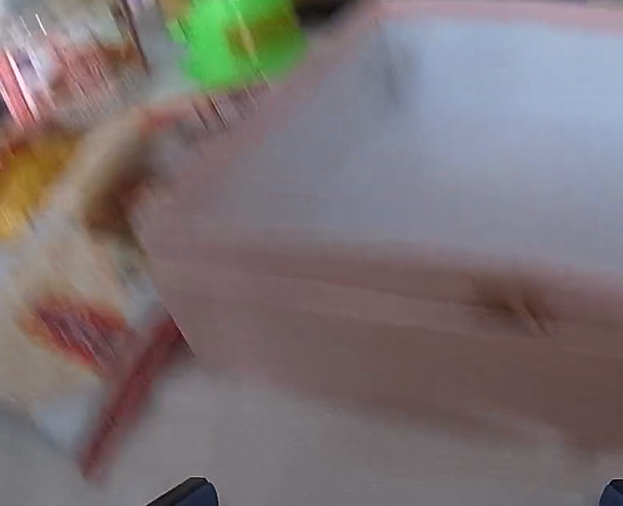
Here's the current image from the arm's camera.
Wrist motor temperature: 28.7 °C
Distance of the spot seen at <67, 314> relative to point <595, 394> in m? A rough figure will do. Number only. Answer: 0.18
Report the depth value at the spot seen at <67, 314>. (in m) A rough figure will do. Number only. Answer: 0.22
distance from camera to point <595, 394> in m? A rough figure will do. Number only. Answer: 0.14
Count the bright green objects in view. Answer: There is one bright green object.
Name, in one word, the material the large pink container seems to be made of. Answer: Cardboard
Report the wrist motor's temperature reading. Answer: 28.7 °C
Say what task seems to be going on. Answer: The gripper seems to be moving near an open pink container, perhaps to put packaged items into it or take them out.
Is point <367, 409> nearer to the point the photo was taken from than the box seen at <502, 314>? Answer: no
